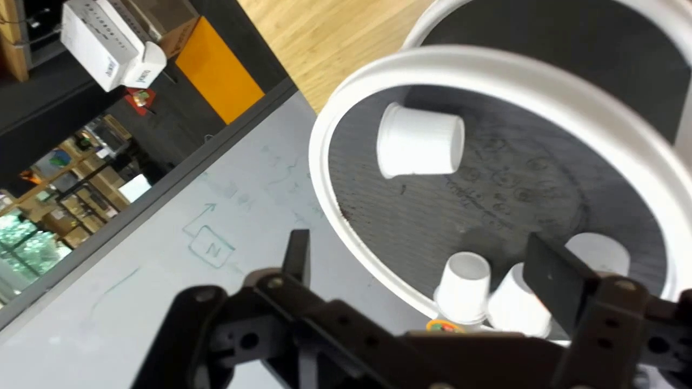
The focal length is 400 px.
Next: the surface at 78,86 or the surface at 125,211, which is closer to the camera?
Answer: the surface at 125,211
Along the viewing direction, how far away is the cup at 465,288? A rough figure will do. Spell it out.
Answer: three hundred thirty-two millimetres
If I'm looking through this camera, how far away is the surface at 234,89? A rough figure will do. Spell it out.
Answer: two thousand three hundred seven millimetres
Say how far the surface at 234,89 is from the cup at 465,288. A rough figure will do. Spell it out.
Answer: two thousand two hundred twenty-two millimetres
